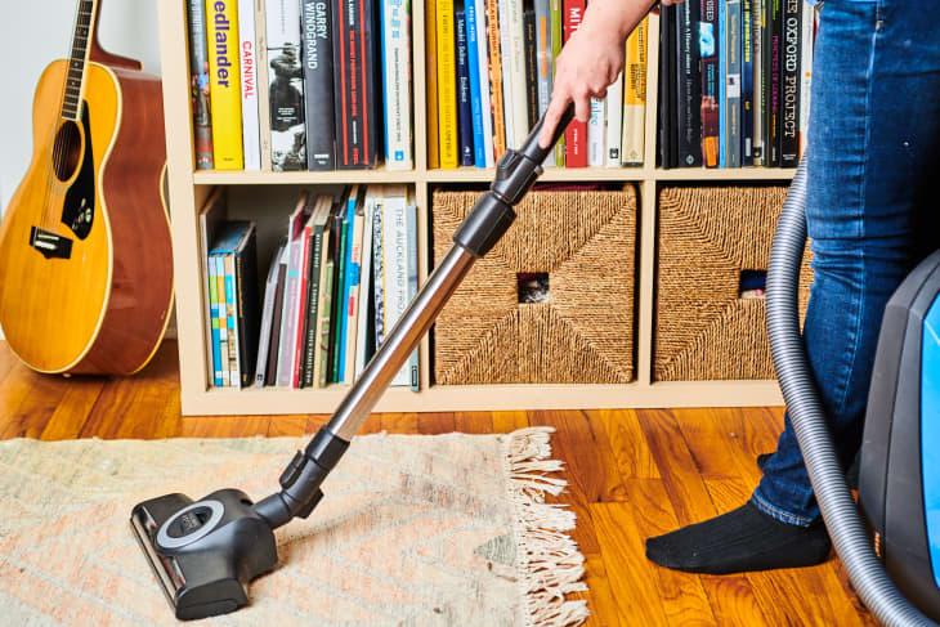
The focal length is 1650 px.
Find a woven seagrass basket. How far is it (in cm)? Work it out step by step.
Location: (569, 308)
Edge pixels: (438, 383), (634, 210)
Apparent span = √((634 - 438)² + (383 - 210)²) = 261 px
Actual span ≈ 44.1 cm
Depth = focal length · actual span / apparent span = 1650 · 44.1 / 261 = 278.8 cm
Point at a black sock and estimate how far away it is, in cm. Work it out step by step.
Location: (739, 545)
Edge pixels: (647, 549), (828, 540)
Apparent span = √((828 - 647)² + (549 - 540)²) = 181 px
Actual span ≈ 24.9 cm
Depth = focal length · actual span / apparent span = 1650 · 24.9 / 181 = 227.0 cm
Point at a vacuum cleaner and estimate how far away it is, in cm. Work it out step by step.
Location: (246, 527)
Edge pixels: (169, 600), (571, 106)
Apparent span = √((571 - 169)² + (600 - 106)²) = 637 px
Actual span ≈ 84.5 cm
Depth = focal length · actual span / apparent span = 1650 · 84.5 / 637 = 218.9 cm
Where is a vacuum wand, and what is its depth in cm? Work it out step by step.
Location: (413, 325)
Edge pixels: (274, 525), (572, 104)
Apparent span = √((572 - 274)² + (525 - 104)²) = 516 px
Actual span ≈ 68.3 cm
Depth = focal length · actual span / apparent span = 1650 · 68.3 / 516 = 218.4 cm
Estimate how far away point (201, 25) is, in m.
2.681
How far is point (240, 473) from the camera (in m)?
2.542
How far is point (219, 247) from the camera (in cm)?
280.4
